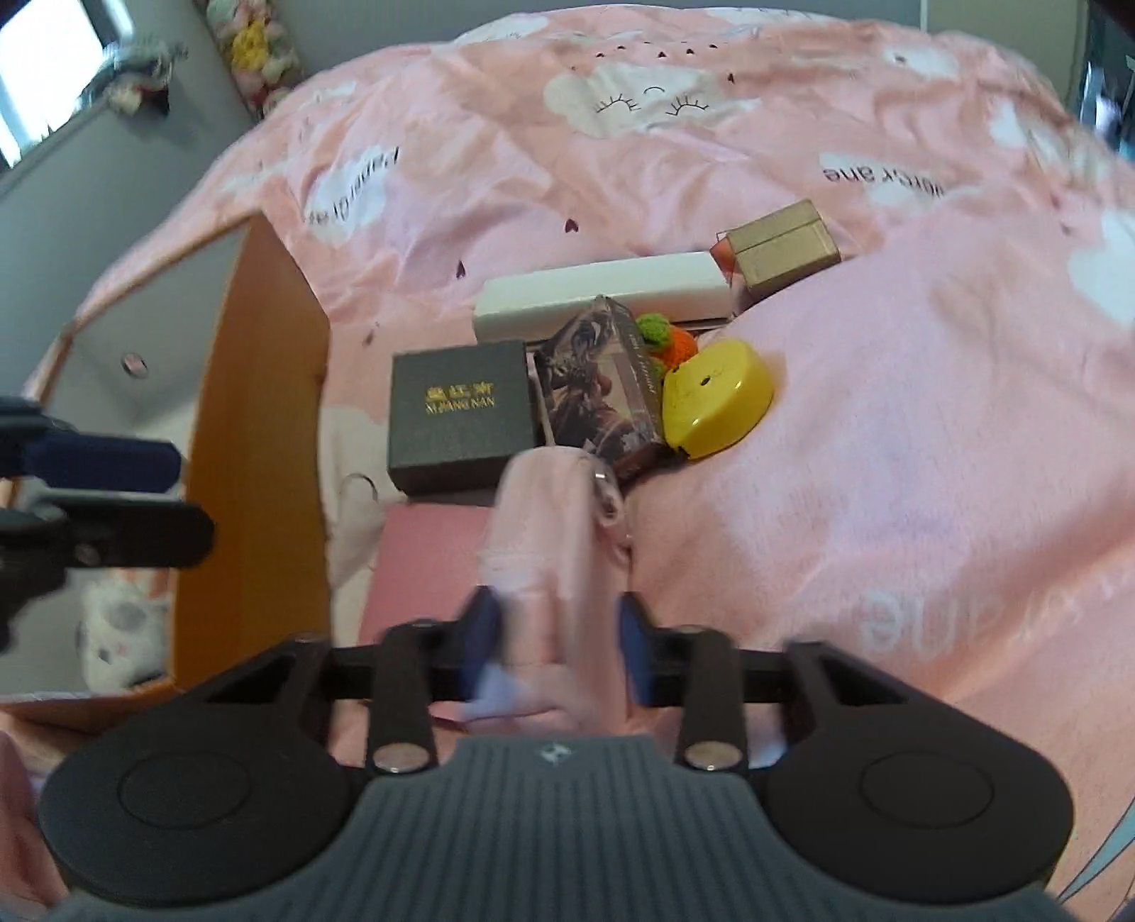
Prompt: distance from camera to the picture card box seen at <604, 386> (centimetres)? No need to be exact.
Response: 25 centimetres.

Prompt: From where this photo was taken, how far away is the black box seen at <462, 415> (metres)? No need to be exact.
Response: 0.26 metres.

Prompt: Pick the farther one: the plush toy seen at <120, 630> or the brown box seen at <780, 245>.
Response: The brown box.

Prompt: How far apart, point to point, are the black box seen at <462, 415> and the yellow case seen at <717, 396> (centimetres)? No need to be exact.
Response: 12 centimetres.

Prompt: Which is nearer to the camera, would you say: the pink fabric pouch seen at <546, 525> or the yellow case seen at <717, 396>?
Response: The pink fabric pouch.

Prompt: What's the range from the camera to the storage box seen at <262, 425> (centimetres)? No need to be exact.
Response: 25 centimetres.

